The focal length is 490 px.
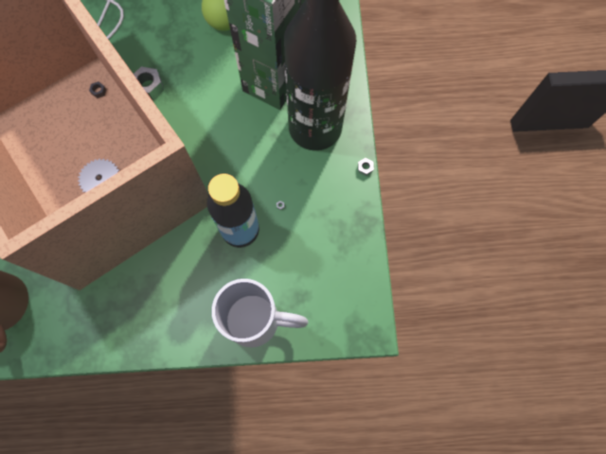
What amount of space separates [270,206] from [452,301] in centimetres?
108.3

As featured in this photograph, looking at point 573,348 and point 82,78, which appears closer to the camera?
point 82,78

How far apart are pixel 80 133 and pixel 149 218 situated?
8.00 inches

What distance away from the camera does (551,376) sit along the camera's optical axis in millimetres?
1505

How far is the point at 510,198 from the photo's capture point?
5.498 ft

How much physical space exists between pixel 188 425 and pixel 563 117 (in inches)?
61.35

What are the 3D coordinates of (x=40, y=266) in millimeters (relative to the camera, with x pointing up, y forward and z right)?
(-41, 515, -274)

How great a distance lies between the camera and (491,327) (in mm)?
1548

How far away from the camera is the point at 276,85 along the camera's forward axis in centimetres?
64.4

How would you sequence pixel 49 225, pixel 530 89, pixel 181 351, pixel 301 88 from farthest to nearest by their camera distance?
1. pixel 530 89
2. pixel 181 351
3. pixel 301 88
4. pixel 49 225

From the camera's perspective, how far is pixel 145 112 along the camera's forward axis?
0.51 meters

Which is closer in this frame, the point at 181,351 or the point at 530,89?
the point at 181,351

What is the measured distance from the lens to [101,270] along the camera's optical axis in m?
0.62

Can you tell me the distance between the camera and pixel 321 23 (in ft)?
1.53

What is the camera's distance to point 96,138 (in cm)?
68.3

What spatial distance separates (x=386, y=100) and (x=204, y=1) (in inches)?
46.46

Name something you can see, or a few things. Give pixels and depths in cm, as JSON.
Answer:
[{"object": "nut", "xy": [150, 76], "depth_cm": 70.3}, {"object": "mug", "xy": [250, 313], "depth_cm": 61.3}, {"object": "bottle", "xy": [232, 211], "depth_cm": 52.9}]

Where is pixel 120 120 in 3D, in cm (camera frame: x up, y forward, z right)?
(14.9, 69.2, -25.5)
